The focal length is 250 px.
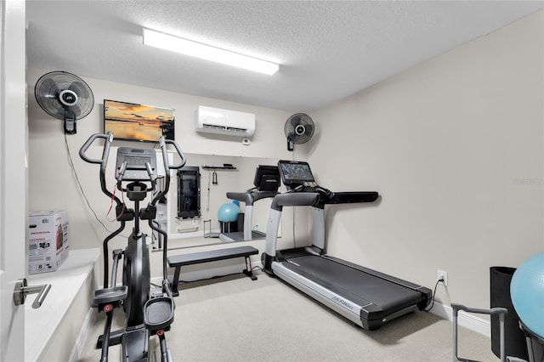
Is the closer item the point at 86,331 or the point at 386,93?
the point at 86,331

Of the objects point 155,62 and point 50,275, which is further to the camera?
point 155,62

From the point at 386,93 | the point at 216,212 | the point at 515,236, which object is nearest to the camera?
the point at 515,236

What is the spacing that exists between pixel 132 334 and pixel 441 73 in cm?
334

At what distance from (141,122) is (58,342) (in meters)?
2.27

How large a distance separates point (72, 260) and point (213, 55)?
2.33 meters

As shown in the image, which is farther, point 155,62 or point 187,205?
point 187,205

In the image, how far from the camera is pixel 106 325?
1.67 m

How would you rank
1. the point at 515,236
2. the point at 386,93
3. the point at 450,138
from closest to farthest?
the point at 515,236 → the point at 450,138 → the point at 386,93

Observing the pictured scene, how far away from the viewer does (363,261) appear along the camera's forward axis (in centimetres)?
316

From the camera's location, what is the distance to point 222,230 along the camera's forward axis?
138 inches

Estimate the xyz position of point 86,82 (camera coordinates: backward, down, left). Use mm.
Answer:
(-2703, -1053, 1991)

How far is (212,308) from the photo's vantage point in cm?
247

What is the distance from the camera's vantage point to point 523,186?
6.20ft

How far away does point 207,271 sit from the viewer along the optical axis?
3279 millimetres

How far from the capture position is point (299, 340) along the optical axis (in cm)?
198

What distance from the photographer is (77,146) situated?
271cm

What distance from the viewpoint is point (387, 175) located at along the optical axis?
289 centimetres

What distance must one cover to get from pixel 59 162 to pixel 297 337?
2.89 meters

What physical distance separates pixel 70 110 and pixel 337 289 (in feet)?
10.3

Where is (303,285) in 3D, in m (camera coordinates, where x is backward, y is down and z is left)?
(-2.66, 1.10, -0.33)

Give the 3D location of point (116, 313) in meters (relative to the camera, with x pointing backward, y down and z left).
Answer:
(-2.40, 1.27, 1.48)

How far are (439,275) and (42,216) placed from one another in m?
3.51
